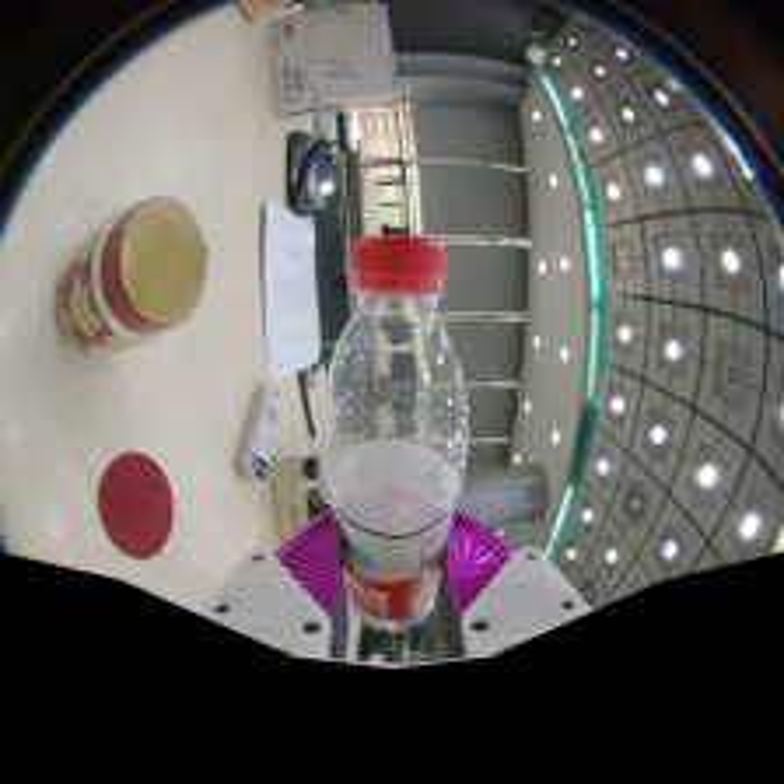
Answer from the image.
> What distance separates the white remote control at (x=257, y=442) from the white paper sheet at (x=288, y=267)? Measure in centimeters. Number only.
30.8
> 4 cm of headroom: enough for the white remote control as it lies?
Yep.
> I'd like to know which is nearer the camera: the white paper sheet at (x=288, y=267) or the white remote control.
white remote control
